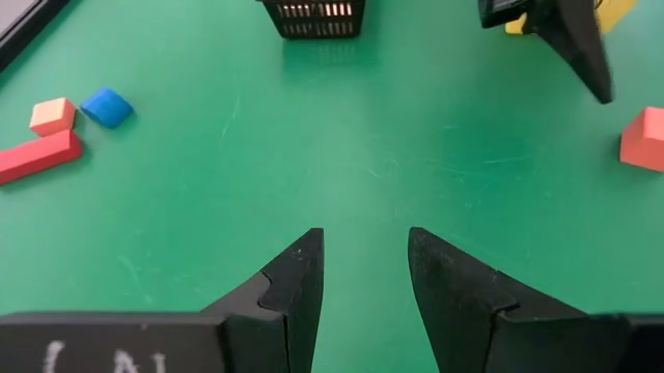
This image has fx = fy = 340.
**Would turning the camera to the right make the red bar drift toward the edge of the frame?
(a) no (b) yes**
(b)

**If the goal is to get the red bar nearer the photo's vertical midline, should I tap its left or right side?
(a) left (b) right**
(a)

**In a sideways sweep starting at the far left edge of the camera view, does the gripper line up with the cube at (54, 113) before or after its current spot?
(a) after (b) before**
(b)

**From the middle of the image, which direction, right or left, should a sideways sweep go so that it reaches the border having never met the blue block at (107, 108)?
(a) right (b) left**
(a)

**If a wipe transition reveals the image starting from the left edge, is the gripper revealed after or before the cube at (54, 113)?
(a) before (b) after**
(b)

